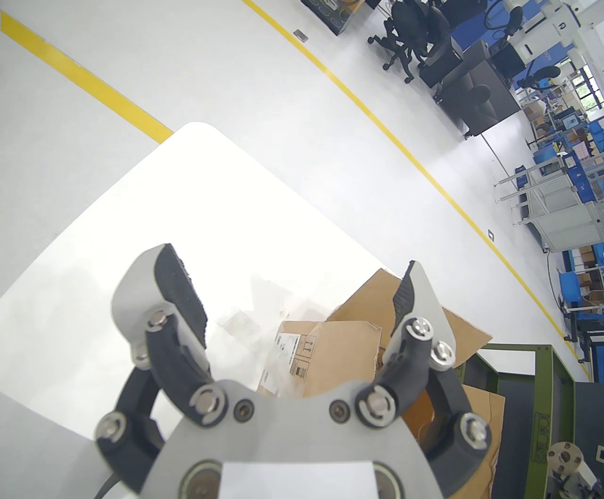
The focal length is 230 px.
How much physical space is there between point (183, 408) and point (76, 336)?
404 millimetres

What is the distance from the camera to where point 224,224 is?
0.474m

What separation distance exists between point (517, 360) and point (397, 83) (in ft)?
10.306

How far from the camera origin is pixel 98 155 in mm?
919

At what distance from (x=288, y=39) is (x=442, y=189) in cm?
194.8

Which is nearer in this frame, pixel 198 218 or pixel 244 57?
pixel 198 218

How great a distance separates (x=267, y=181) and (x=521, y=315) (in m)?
3.541

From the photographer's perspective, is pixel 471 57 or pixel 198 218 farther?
pixel 471 57

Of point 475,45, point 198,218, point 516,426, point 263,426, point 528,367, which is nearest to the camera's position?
point 263,426

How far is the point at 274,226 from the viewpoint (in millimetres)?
529

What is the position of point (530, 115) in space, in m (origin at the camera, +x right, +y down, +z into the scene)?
(5.781, -3.343, 4.929)

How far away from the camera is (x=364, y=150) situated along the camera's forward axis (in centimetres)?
179.1

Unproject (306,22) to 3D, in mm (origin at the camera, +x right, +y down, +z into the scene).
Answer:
(101, -1993, 1846)

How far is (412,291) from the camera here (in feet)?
0.332

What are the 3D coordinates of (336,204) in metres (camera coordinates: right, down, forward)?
(0.285, -0.318, 1.515)

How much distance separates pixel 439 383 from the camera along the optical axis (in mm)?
78

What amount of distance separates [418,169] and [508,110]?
1.673 metres

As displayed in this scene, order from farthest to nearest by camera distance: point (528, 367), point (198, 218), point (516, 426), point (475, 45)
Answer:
point (475, 45)
point (528, 367)
point (516, 426)
point (198, 218)

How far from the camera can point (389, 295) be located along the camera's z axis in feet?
1.032

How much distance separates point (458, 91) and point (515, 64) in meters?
0.664

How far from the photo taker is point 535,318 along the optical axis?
2.727 metres

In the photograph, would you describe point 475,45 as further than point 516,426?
Yes

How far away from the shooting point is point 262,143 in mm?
1340
